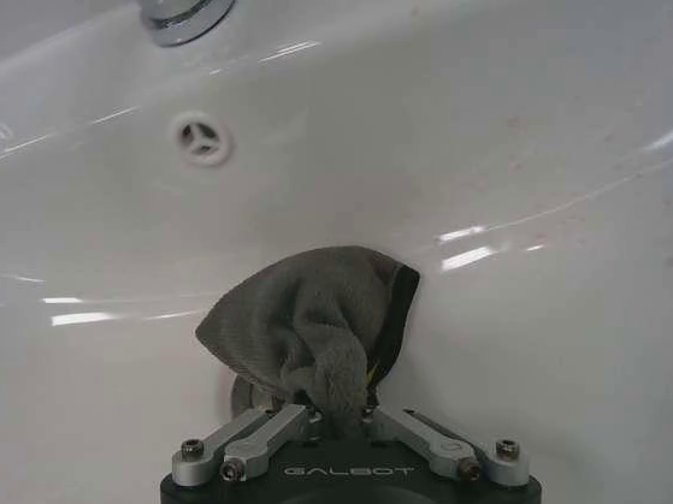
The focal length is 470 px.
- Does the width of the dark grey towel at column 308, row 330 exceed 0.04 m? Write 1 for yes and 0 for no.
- 1
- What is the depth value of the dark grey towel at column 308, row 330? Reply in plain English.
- It's 0.204 m away.
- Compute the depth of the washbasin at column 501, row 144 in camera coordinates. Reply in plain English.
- Roughly 0.202 m from the viewpoint.
